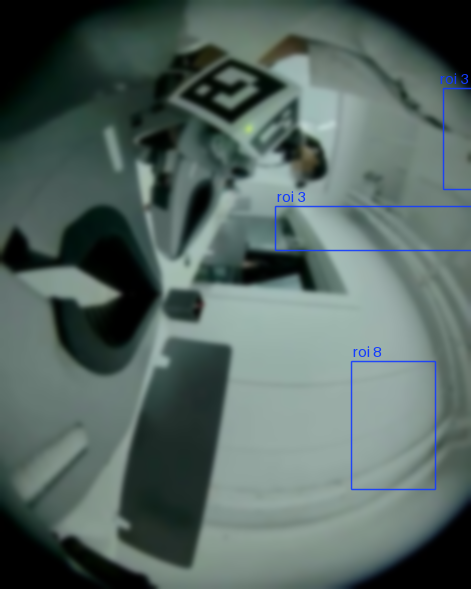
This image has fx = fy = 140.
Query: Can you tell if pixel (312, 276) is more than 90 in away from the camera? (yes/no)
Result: no
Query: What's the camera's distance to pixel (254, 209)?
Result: 88.0 in
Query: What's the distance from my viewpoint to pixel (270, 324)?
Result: 28.9 in
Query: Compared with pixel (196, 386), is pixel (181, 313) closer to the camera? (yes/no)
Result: no
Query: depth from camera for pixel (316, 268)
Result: 48.3 in
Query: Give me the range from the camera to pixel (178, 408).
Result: 12.2 in
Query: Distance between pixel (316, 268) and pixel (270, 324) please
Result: 34.8 in
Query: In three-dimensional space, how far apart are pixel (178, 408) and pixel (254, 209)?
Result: 106.3 in
